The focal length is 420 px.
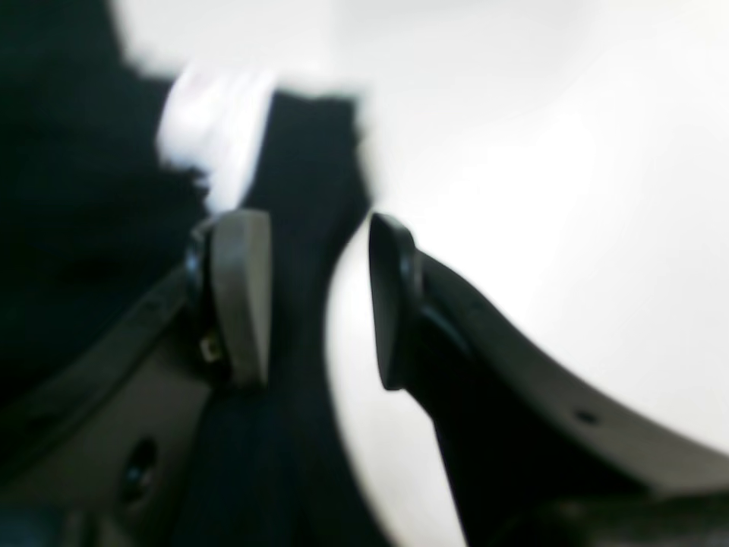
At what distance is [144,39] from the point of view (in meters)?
0.146

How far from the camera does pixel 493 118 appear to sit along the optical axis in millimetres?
209

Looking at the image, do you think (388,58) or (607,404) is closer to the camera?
(607,404)

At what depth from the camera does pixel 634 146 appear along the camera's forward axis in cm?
24.6

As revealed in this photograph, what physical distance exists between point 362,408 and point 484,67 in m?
0.172

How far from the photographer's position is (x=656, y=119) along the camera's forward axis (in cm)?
25.7

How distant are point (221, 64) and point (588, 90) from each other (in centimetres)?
19.4

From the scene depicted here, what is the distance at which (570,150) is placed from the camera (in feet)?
0.743

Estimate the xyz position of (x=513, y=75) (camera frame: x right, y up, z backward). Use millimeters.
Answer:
(74, 100, -219)

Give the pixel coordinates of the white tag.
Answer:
[209, 129]

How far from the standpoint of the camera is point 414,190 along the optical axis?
7.33 inches

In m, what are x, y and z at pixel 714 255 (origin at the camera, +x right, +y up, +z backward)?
(0.197, 0.010, -0.258)

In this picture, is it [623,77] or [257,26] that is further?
[623,77]

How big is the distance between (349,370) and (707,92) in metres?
0.289

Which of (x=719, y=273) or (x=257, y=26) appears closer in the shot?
(x=257, y=26)

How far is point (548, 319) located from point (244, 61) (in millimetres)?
175

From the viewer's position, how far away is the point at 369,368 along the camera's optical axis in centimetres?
16.4

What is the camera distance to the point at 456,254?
7.48 inches
